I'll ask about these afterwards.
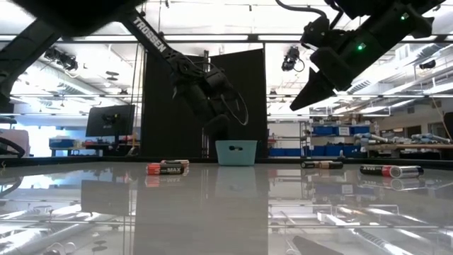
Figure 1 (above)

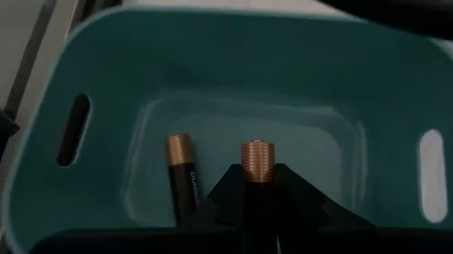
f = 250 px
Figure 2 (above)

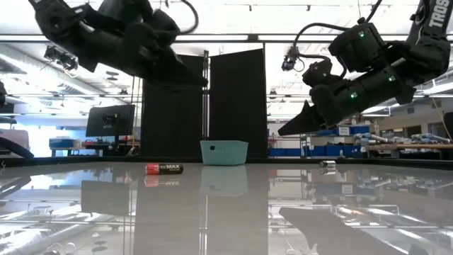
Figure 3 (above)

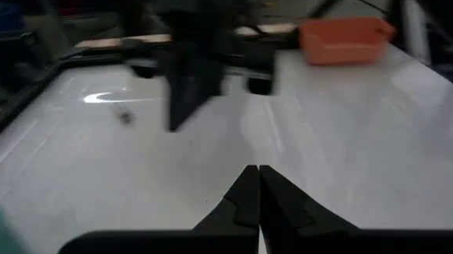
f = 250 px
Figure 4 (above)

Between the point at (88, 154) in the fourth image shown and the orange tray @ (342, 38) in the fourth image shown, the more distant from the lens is the orange tray @ (342, 38) in the fourth image shown.
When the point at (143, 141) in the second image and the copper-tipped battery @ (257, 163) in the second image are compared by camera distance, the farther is the point at (143, 141) in the second image.
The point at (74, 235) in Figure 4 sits 25.0 cm from the camera.
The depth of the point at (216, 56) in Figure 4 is 26.1 cm.
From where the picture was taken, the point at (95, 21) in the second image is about 11.0 cm away.
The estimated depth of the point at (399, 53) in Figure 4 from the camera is 50.8 cm.
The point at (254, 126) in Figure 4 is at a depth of 36.3 cm.
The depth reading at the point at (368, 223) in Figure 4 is 23.4 cm.
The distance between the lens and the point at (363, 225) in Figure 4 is 23.3 cm.
